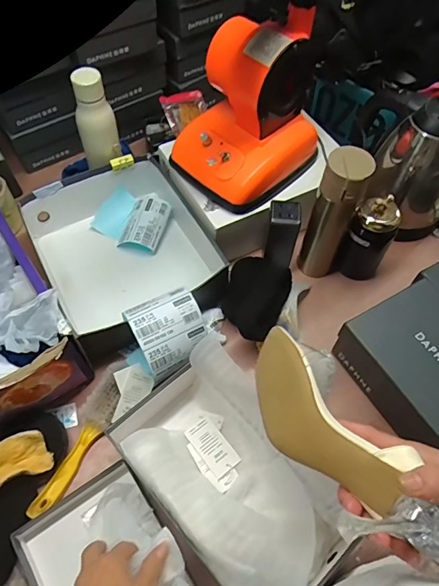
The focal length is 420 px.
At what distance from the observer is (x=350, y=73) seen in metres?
0.806

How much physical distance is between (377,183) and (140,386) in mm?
594

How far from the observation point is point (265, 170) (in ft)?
2.235

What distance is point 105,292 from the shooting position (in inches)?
28.67

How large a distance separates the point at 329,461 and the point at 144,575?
8.80 inches

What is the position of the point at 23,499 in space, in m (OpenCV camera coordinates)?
(-0.266, 0.280, 0.557)

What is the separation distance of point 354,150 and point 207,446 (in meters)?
0.458

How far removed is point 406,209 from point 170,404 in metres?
0.547

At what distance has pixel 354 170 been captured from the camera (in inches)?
22.34

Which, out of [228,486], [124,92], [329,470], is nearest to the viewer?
[329,470]

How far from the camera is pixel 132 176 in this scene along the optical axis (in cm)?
81.6

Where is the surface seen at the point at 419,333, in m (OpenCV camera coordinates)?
(0.283, 0.058, 0.598)

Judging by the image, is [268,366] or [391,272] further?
[391,272]

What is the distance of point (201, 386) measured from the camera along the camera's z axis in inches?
24.53

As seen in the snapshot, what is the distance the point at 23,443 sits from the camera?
54.4 centimetres

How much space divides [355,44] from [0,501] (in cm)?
94.0

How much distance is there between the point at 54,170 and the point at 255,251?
18.48 inches

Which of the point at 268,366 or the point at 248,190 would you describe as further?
the point at 248,190

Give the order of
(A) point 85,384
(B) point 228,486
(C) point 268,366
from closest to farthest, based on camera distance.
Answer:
(C) point 268,366
(B) point 228,486
(A) point 85,384

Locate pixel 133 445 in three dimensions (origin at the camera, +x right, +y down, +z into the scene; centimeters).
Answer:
(-11.0, 19.4, 53.0)

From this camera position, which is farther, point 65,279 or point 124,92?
point 124,92

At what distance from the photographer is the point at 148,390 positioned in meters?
0.626

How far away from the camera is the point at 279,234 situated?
2.266 ft
